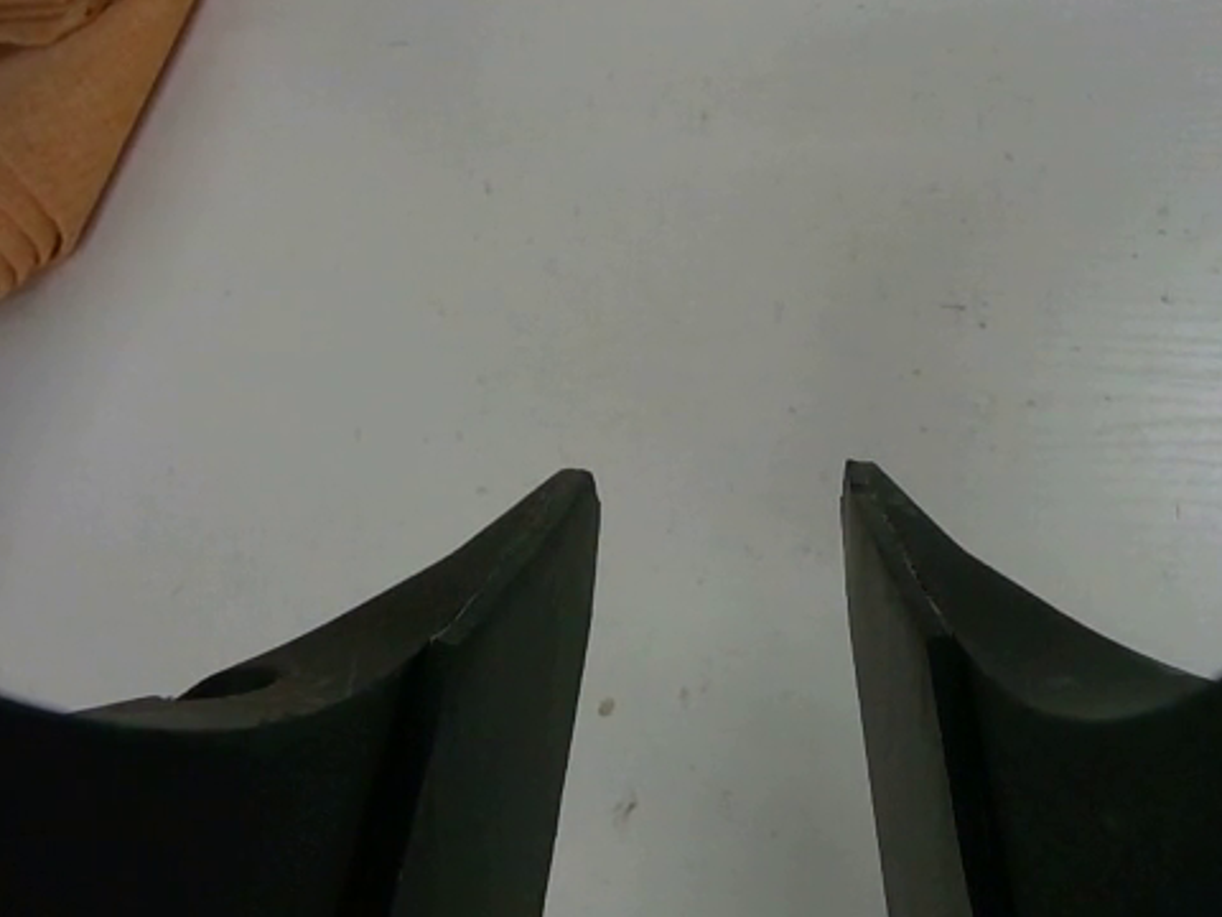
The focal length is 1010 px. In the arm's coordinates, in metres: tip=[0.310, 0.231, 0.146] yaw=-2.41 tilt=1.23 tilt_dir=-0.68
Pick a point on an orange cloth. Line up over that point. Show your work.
Orange cloth: pixel (62, 14)
Going straight down, the gripper lands at: (916, 570)
Error right in the picture: about -0.331 m
Error up in the picture: about 0.237 m
Picture right, in the arm's axes = (cos(yaw), sin(yaw)) = (cos(-2.41), sin(-2.41)) = (-0.744, -0.668)
Picture up, in the arm's axes = (-sin(yaw), cos(yaw)) = (0.668, -0.744)
Move = error right * picture right + error up * picture up = -0.331 * (-0.744, -0.668) + 0.237 * (0.668, -0.744) = (0.405, 0.045) m
Goal = tip + move = (0.310, 0.231) + (0.405, 0.045) = (0.715, 0.276) m
Length of the move = sqrt(0.405^2 + 0.045^2) = 0.407 m
Lined up to begin with (within 0.02 m)? 0.407 >= 0.02, so no
